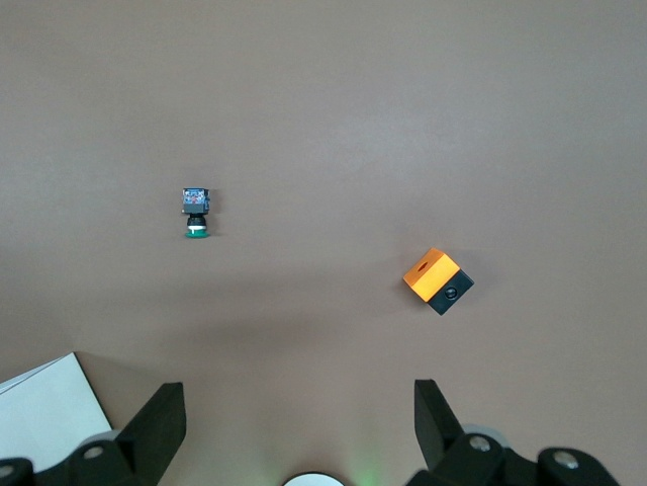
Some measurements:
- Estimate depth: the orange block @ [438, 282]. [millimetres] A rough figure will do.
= 584
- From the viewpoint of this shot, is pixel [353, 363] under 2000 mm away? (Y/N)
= Y
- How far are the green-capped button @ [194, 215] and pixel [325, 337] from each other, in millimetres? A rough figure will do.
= 299
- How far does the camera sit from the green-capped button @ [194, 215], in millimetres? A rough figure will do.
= 634
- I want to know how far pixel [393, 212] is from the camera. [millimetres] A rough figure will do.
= 646
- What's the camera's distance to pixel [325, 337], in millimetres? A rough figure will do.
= 675
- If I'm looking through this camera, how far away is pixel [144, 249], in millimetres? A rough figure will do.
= 662
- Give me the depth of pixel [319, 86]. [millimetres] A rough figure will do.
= 624
